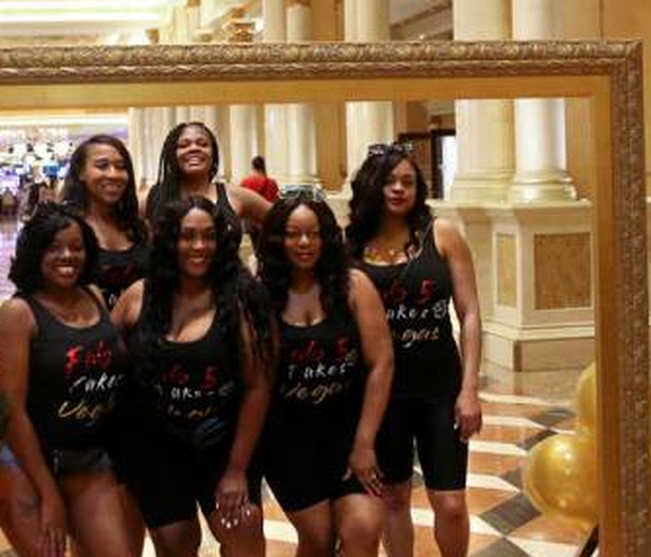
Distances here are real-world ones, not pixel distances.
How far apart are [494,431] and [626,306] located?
261cm

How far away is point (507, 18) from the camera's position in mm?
8789

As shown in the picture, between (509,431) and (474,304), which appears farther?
(509,431)

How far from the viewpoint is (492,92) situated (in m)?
3.17

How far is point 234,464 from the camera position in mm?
3083

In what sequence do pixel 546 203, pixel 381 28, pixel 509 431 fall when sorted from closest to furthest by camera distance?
pixel 509 431 → pixel 546 203 → pixel 381 28

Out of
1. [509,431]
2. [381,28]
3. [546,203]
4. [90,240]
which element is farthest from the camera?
[381,28]

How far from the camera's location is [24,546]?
3.10 m

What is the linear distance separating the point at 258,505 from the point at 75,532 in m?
0.52

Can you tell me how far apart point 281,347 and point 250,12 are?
648 inches

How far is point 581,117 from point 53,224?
20.4ft

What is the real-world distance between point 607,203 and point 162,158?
126 cm

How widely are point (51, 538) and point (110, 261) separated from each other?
79 cm

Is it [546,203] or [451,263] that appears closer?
[451,263]

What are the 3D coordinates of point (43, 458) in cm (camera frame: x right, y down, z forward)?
(-75, 48, 300)

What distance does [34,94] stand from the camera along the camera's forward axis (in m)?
2.85

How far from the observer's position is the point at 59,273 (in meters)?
2.92

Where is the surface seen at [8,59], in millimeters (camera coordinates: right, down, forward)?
(-807, -558, 2795)

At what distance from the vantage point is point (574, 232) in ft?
26.2

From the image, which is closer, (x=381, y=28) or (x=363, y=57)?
(x=363, y=57)

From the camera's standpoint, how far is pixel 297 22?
49.5 feet

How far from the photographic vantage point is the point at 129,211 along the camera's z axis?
3.35 metres

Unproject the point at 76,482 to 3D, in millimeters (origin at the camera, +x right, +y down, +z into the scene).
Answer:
(-681, 556, 3092)
